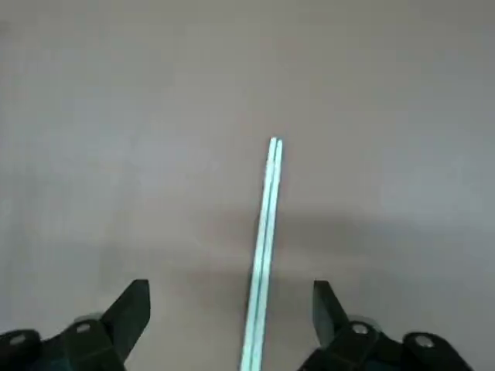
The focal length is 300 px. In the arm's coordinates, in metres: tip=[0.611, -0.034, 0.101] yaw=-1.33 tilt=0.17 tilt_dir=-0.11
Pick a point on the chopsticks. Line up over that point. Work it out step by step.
Chopsticks: at (263, 248)
Where the gripper would land: (234, 252)
Gap right in the image ≈ 0.024 m
Gap up in the image ≈ 0.003 m
Image right, in the arm's axes = (cos(yaw), sin(yaw)) = (cos(-1.33), sin(-1.33)) = (0.238, -0.971)
Image up, in the arm's axes = (-sin(yaw), cos(yaw)) = (0.971, 0.238)
Move = gap right × image right + gap up × image up = 0.024 × (0.238, -0.971) + 0.003 × (0.971, 0.238) = (0.009, -0.023) m
New position = tip + move = (0.611, -0.034) + (0.009, -0.023) = (0.620, -0.057) m
Distance to move = √(0.009² + (-0.023)²) = 0.025 m
Lined up before the move (within 0.02 m)? 0.025 ≥ 0.02, so no
